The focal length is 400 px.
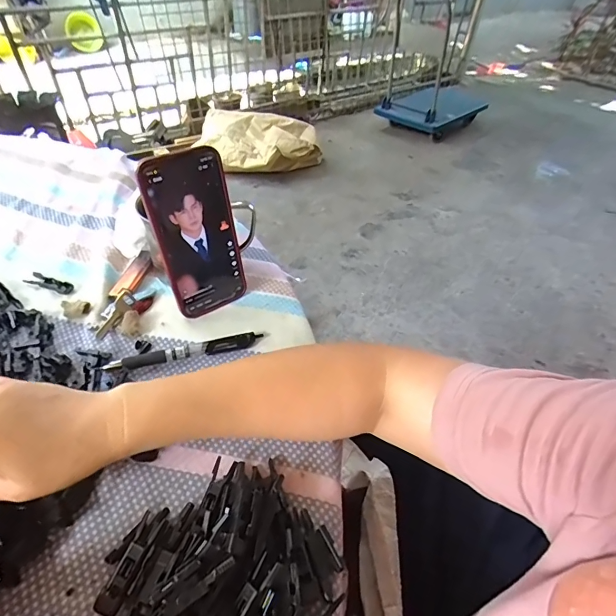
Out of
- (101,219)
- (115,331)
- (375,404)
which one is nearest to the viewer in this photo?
(375,404)

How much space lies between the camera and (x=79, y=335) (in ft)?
1.303

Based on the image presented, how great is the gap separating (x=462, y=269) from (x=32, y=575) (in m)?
1.815

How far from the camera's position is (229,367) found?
12.27 inches

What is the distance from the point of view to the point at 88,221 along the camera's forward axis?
0.522 m

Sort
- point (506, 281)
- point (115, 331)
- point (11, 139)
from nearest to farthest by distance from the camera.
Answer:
point (115, 331) < point (11, 139) < point (506, 281)

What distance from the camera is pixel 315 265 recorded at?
1828 mm

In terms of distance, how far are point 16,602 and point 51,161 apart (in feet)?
2.025

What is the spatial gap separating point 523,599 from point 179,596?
20.7 centimetres

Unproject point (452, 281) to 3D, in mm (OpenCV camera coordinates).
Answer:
(625, -115, 1749)

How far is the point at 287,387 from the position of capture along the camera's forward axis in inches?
11.67

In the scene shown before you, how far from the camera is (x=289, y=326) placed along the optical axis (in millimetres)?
420

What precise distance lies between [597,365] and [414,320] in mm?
670

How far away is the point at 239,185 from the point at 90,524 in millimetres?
2147

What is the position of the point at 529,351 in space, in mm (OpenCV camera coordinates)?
(827, 164, 1509)

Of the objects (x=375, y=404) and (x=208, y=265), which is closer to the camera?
(x=375, y=404)

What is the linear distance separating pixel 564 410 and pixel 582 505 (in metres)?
0.050

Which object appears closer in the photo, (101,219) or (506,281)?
(101,219)

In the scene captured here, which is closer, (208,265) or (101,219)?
(208,265)

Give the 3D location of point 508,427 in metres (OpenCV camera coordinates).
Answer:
(0.125, 0.074, 0.251)

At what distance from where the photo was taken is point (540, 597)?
239mm

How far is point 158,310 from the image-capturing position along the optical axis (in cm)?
43.0

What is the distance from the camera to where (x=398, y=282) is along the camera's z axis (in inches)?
69.67
